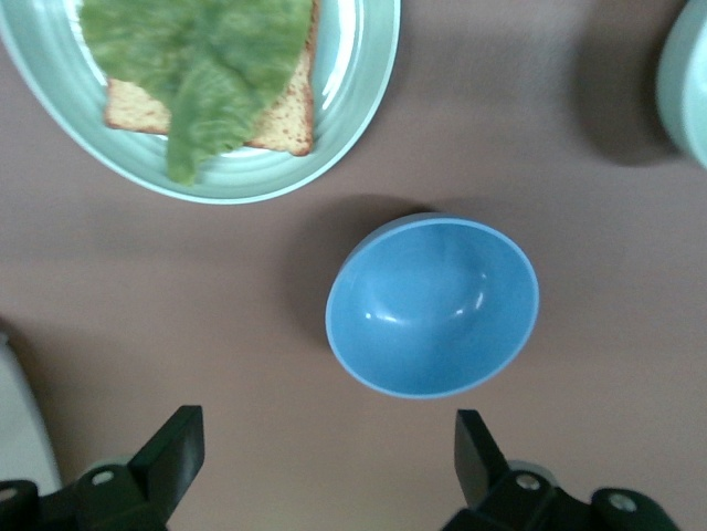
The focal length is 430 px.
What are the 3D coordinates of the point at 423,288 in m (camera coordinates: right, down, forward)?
(0.047, 0.013, 0.306)

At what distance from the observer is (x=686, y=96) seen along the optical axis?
0.703 ft

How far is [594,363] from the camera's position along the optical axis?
14.46 inches

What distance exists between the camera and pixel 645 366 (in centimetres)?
37.2

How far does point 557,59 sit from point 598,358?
0.247 metres

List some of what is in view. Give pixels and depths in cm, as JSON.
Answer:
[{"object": "bowl", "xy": [432, 305], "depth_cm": 31.3}]

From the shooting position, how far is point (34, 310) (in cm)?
31.6

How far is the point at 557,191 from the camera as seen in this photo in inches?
11.57

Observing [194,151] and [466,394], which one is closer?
[194,151]

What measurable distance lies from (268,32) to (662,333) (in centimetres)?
37.4

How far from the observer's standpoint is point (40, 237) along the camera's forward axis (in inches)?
11.44

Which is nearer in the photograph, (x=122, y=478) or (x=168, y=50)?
(x=122, y=478)

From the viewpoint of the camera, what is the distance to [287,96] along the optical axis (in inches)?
9.21

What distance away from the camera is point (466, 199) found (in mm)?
295

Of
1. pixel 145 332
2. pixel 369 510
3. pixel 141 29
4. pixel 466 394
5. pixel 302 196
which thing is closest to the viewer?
pixel 141 29

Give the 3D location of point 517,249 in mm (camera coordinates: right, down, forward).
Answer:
(94, -12, 251)

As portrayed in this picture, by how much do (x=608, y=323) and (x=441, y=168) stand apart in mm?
198

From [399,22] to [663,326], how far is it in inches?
12.51
